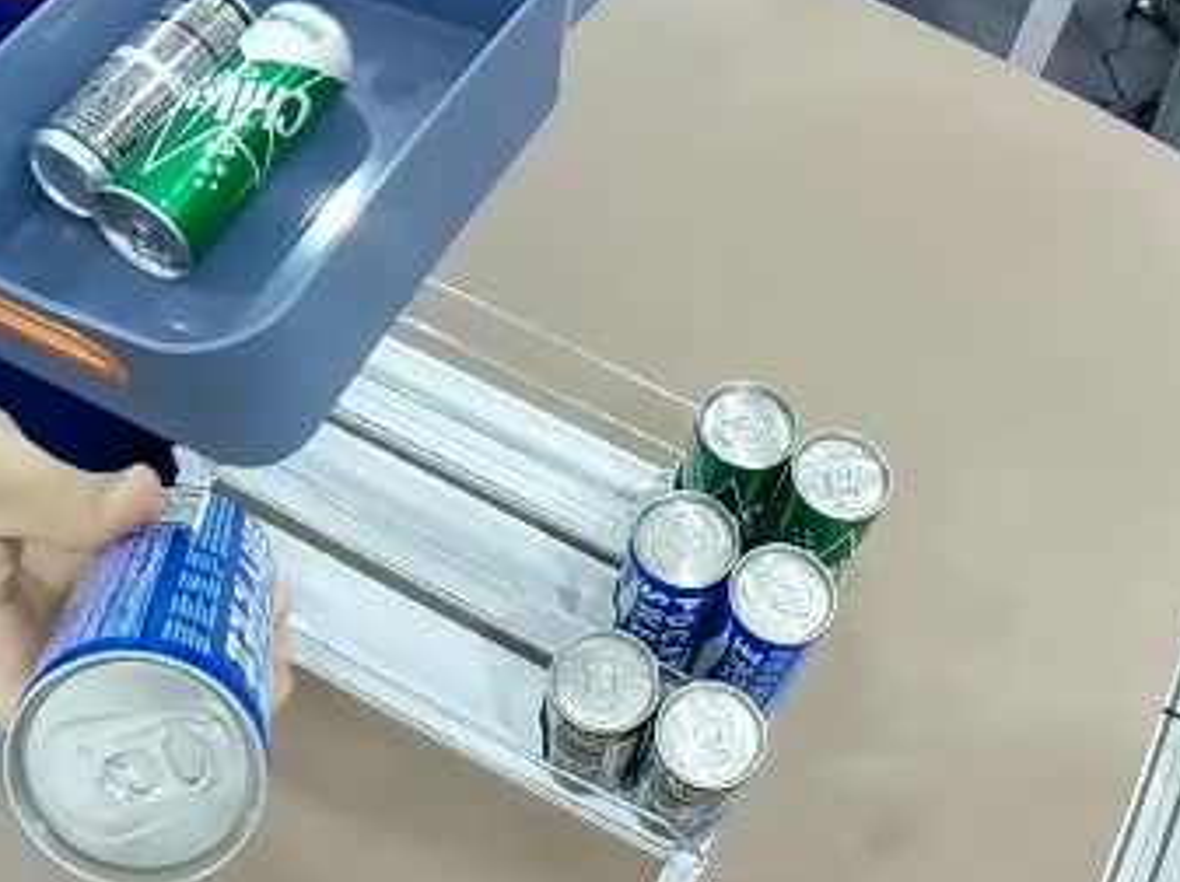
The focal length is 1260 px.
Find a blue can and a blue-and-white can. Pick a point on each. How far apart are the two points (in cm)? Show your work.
Blue can: at (677, 561), depth ≈ 58.9 cm
Blue-and-white can: at (779, 600), depth ≈ 58.4 cm
Difference across the image ≈ 5.1 cm
Depth difference = 58.9 - 58.4 = 0.5 cm
Distance = √(difference across the image² + depth difference²) = √(5.1² + 0.5²) = 5.1 cm
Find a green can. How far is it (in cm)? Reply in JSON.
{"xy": [180, 187], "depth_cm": 48.1}
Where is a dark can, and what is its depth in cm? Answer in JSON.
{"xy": [173, 54], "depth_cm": 49.8}
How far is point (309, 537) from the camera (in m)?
0.734
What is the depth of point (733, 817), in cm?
68.8
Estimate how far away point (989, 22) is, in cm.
235.1
